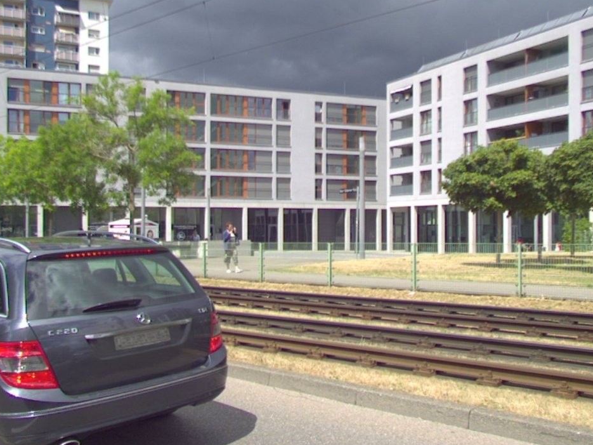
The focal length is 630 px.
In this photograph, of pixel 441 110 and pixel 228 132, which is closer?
pixel 441 110

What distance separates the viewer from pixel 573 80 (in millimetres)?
45721

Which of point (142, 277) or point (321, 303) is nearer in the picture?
point (142, 277)

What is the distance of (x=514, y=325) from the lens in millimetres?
9733

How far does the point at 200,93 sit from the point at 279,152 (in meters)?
10.4

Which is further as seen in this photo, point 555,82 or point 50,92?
point 50,92

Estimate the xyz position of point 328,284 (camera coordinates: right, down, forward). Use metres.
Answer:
(0.82, 1.55, 16.45)

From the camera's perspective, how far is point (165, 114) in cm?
3032

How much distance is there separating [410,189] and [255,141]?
17.2m

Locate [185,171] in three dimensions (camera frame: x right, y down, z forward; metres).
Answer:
(-5.63, -2.51, 32.01)

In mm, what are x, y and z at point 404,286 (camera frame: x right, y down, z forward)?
(2532, 1457, 14908)

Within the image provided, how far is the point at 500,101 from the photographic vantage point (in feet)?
177

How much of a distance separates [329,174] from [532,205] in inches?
1981

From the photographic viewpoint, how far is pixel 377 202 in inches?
2854

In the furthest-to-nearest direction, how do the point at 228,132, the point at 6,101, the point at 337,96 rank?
the point at 337,96 > the point at 228,132 > the point at 6,101

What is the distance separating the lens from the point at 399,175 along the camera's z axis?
65.8 meters

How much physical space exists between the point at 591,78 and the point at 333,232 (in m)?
34.6

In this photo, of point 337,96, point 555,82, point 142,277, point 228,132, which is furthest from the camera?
point 337,96

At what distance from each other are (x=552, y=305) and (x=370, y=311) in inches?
139

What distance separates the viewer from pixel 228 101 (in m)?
66.3

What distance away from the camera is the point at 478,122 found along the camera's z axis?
177 feet

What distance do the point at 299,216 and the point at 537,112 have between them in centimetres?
3198

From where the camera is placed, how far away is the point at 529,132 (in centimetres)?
4979
